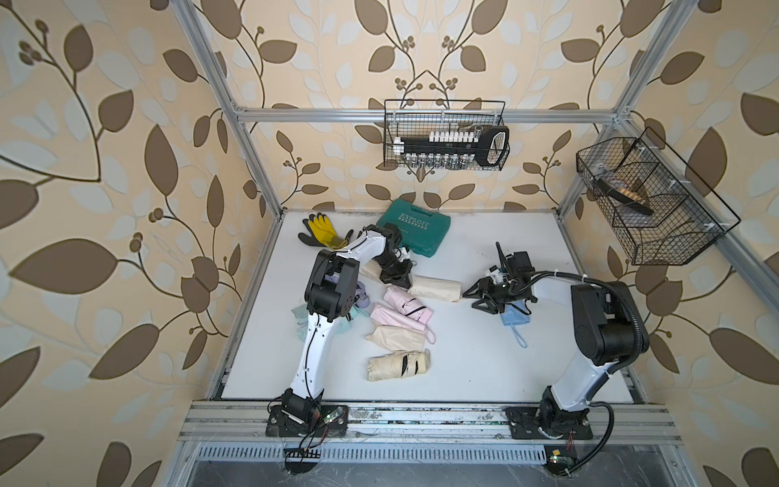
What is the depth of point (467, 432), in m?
0.745
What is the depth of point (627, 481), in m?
0.681
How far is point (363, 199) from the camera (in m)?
1.218
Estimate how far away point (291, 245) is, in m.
1.121
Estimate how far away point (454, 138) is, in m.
0.834
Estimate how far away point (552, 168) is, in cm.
110.5
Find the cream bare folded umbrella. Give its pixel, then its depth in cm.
(399, 363), 80.5 cm
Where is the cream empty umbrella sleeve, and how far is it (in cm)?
(397, 336), 88.2 cm
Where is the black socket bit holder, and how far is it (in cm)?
(490, 145), 85.2 cm
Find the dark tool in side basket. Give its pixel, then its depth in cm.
(619, 197), 75.5 cm
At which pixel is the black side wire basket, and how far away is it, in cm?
(661, 213), 74.5 cm
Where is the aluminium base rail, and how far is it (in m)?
(431, 421), 0.763 m
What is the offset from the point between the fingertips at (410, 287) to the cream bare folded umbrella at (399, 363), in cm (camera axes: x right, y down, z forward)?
-3.4, 17.3, -20.2
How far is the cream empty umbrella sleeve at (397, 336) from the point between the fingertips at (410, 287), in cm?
18.0
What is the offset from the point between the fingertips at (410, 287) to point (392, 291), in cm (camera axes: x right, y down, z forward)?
-6.0, 0.2, -6.1
